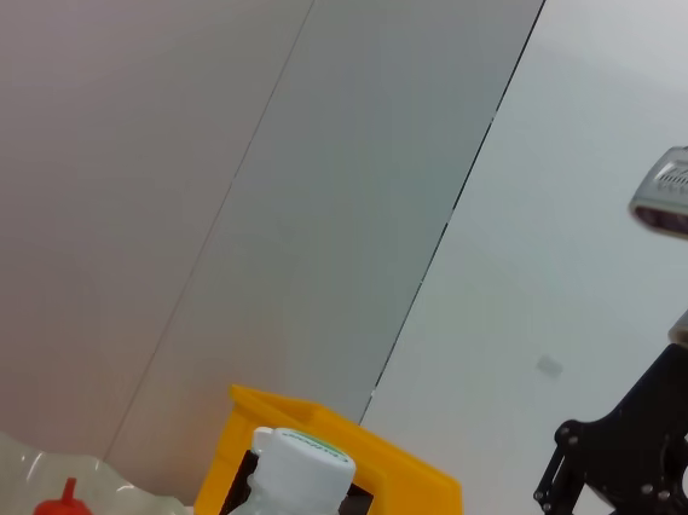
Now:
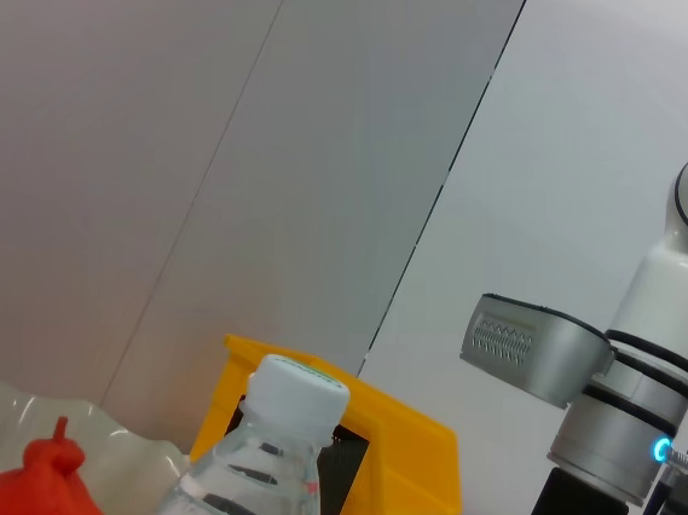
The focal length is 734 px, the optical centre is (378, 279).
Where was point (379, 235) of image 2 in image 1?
[381, 281]
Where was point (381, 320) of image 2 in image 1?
[384, 365]
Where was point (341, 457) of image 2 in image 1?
[346, 513]
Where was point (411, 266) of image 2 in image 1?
[414, 311]
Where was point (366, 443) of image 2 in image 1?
[371, 497]
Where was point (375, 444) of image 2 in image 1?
[379, 497]
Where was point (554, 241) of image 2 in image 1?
[554, 286]
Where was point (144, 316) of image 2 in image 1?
[150, 367]
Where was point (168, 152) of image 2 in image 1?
[176, 209]
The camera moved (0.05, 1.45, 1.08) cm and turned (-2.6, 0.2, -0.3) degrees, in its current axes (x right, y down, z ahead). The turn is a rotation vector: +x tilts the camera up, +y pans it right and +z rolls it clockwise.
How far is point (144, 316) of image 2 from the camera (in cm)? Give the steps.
Same point in image 1: (150, 367)
Lens distortion: small
With the camera's turn undone = (150, 367) rotated by (2.6, -0.2, 0.3) degrees = (148, 332)
Disparity in y = 332 − 316 = 16 px
Pixels from centre = 332 − 279 = 53 px
Depth = (focal length × move down − pixels from centre × move ahead) ÷ disparity = (734 × 1.45 − 53 × 1.08) ÷ 16 = (1064.3 − 57.24) ÷ 16 = 1007.06 ÷ 16 = 62.9 cm
